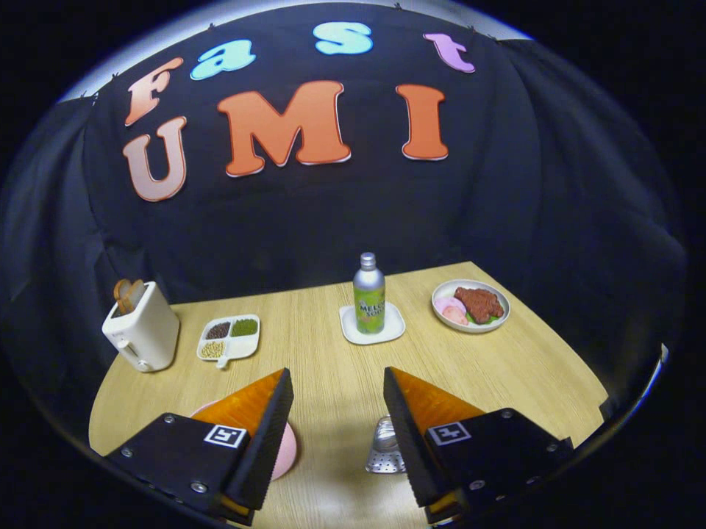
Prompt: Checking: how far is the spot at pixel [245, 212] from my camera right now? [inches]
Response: Roughly 25.3 in.

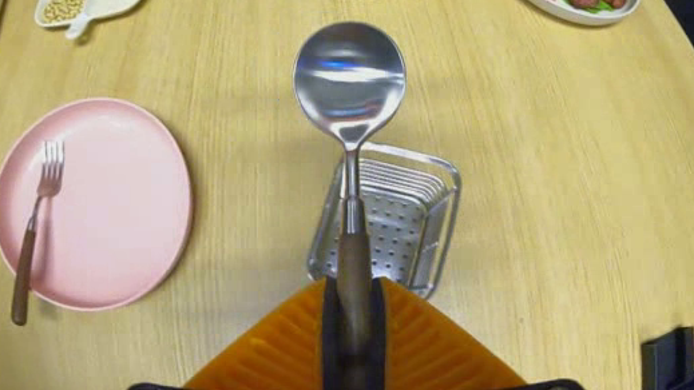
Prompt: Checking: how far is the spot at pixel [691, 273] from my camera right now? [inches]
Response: Roughly 12.8 in.

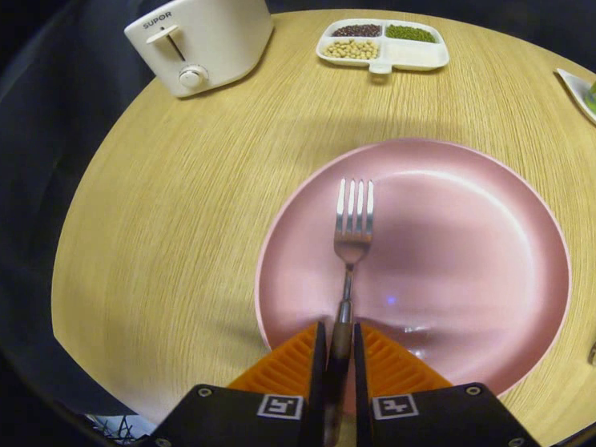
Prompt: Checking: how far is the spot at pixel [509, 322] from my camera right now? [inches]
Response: Roughly 4.9 in.

